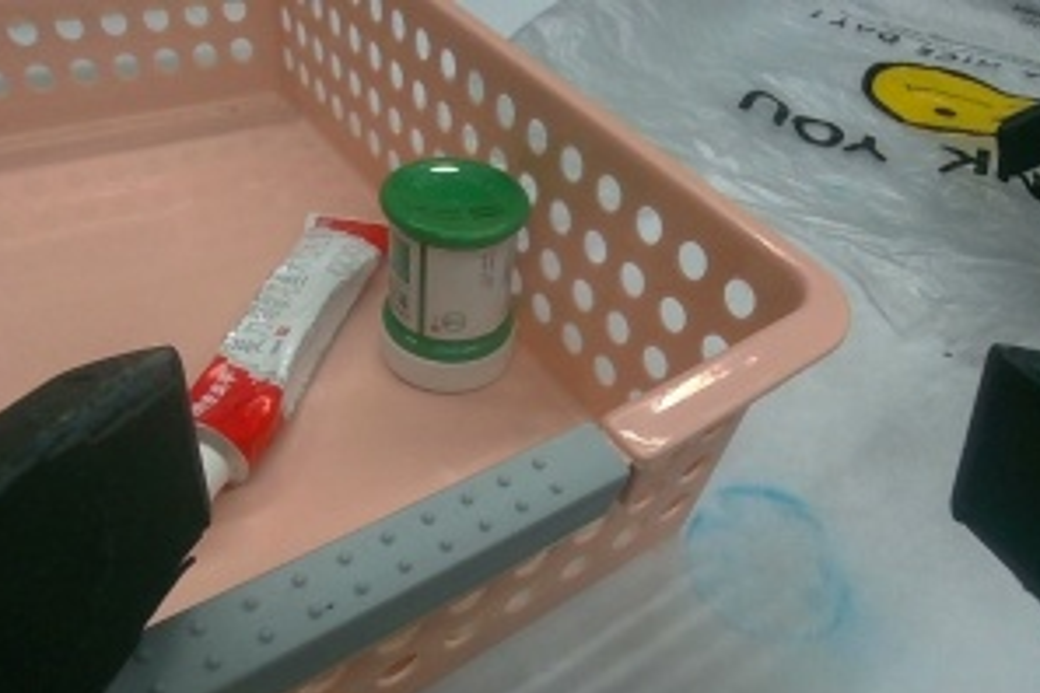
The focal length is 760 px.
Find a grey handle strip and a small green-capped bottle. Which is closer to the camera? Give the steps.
Grey handle strip: pixel (362, 586), depth ≈ 9.3 cm
Small green-capped bottle: pixel (449, 271), depth ≈ 19.7 cm
Depths: 9.3 < 19.7
Closer to the camera: grey handle strip
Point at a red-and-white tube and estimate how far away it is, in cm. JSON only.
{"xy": [278, 323], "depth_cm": 21.3}
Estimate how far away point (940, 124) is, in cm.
39.4
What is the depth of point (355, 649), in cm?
9.8
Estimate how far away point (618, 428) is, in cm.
11.7
